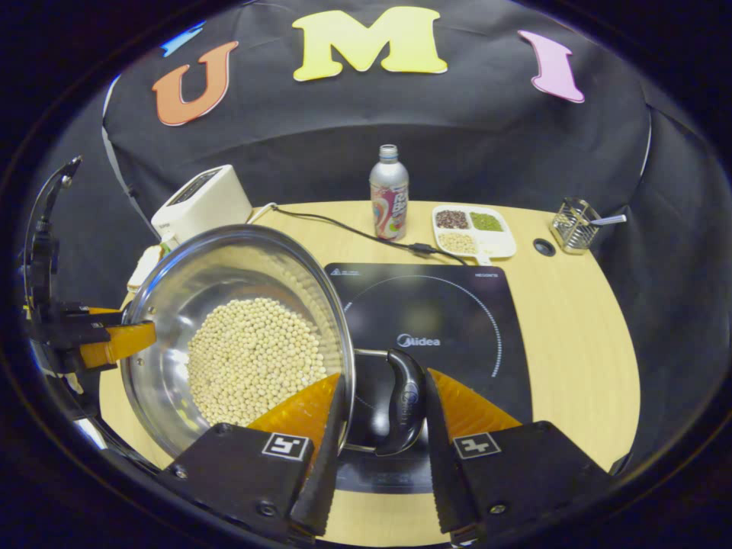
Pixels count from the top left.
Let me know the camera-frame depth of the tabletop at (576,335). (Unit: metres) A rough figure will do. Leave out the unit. 0.28
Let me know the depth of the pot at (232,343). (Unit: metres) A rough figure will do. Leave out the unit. 0.21
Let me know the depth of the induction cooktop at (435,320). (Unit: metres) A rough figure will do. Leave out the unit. 0.29
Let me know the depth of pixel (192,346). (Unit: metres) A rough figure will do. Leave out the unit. 0.21
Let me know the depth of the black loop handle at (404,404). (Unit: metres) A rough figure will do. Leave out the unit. 0.12
